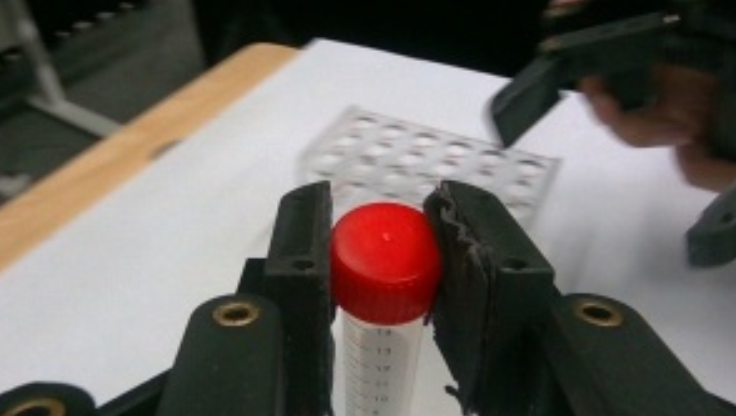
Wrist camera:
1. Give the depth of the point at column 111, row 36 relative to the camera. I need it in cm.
216.6
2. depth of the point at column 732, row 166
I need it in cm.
25.6
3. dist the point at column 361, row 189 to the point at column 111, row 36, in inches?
87.0
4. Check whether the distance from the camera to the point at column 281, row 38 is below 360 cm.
Yes.
